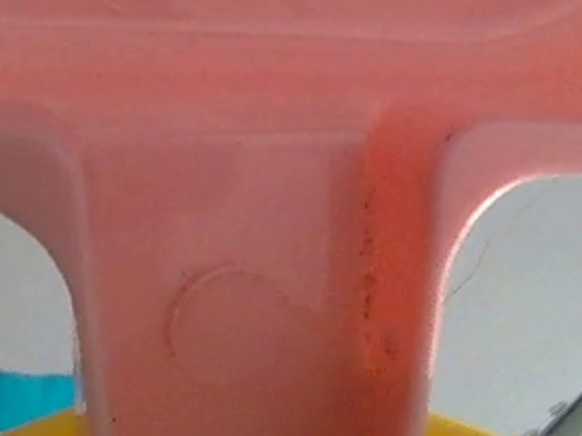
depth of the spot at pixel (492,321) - 357 mm
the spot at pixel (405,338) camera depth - 64 mm
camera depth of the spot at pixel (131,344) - 61 mm
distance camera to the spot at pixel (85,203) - 56 mm
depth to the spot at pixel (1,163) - 52 mm
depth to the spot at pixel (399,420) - 67 mm
